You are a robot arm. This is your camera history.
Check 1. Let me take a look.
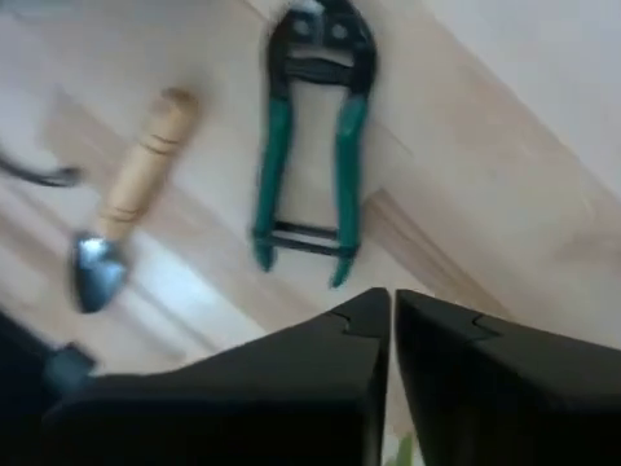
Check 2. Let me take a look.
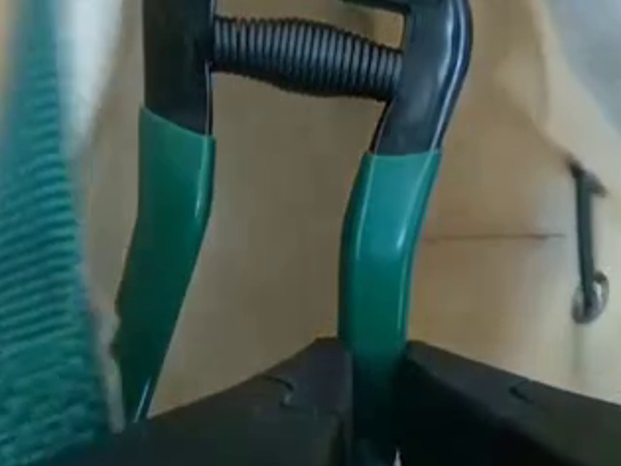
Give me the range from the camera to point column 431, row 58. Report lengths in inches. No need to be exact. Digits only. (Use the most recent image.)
4
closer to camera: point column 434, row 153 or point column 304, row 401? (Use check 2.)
point column 304, row 401
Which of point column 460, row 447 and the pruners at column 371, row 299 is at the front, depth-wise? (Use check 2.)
point column 460, row 447
